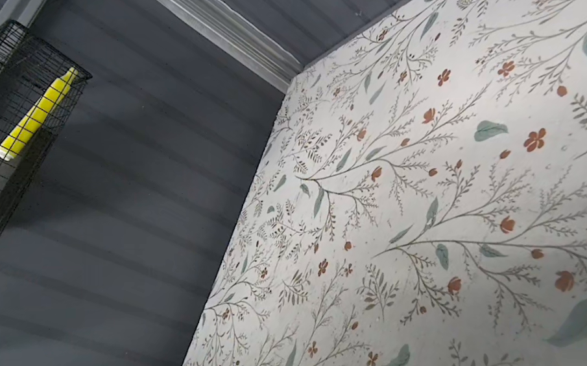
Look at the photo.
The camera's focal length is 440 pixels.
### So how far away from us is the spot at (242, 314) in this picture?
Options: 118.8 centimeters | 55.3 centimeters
55.3 centimeters

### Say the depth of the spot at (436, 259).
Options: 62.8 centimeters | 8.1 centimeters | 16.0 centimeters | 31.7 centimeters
31.7 centimeters

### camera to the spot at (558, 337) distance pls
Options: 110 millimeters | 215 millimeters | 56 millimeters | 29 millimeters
215 millimeters

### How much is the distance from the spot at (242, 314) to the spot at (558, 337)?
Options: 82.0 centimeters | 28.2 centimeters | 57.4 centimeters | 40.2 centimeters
40.2 centimeters

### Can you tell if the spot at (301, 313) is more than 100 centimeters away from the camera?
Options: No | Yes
No

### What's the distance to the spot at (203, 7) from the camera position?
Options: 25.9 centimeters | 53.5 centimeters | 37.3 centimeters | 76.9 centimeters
76.9 centimeters

